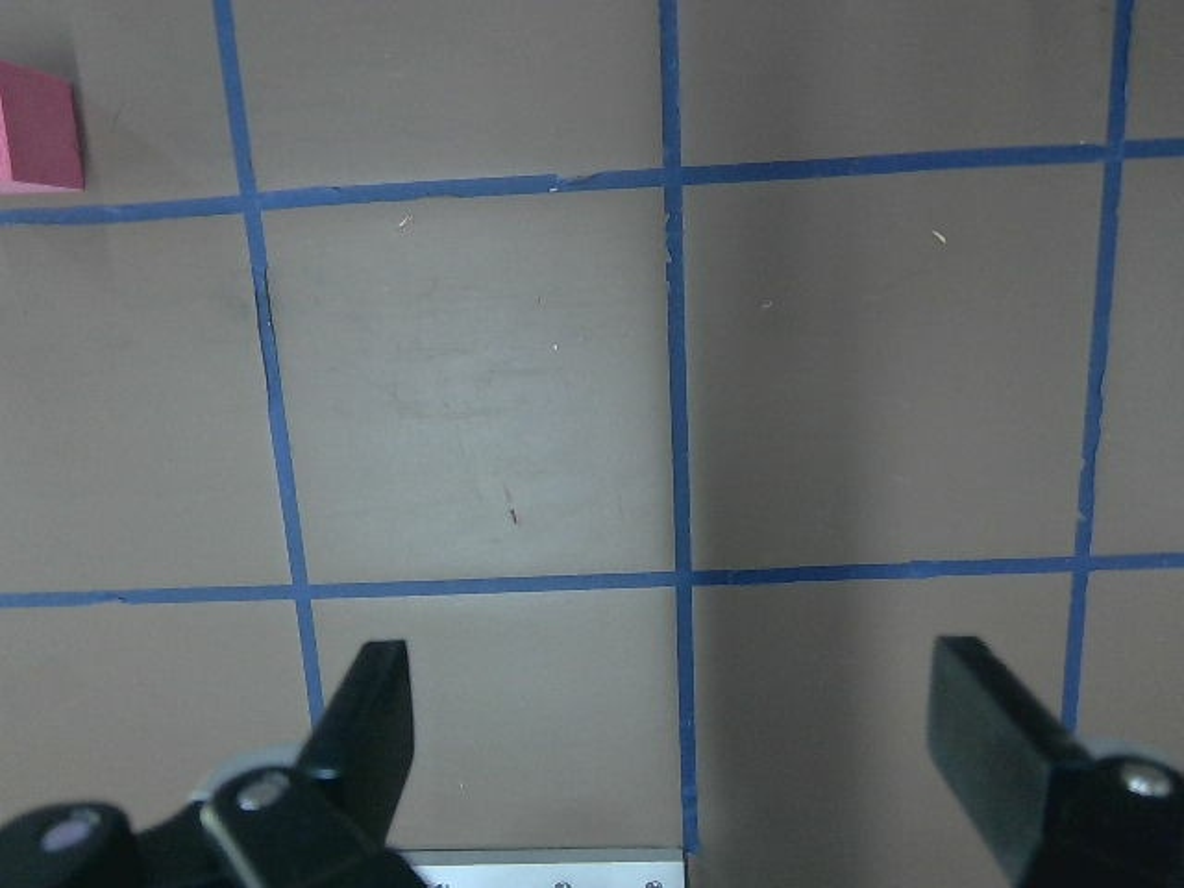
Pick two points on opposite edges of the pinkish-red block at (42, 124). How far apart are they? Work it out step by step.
True size ≈ 6.3 cm
Edge pixels: (42, 73), (42, 193)
Size in pixels = 193 − 73 = 120 px
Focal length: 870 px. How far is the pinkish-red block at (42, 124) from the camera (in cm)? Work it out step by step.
Depth = focal length × true size / size in pixels = 870 × 6.3 / 120 = 45.7 cm
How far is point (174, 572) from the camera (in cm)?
54.6
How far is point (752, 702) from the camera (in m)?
0.553
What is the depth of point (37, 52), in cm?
47.5
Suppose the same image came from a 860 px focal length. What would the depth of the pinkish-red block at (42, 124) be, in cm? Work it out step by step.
Depth = focal length × true size / size in pixels = 860 × 6.3 / 120 = 45.1 cm
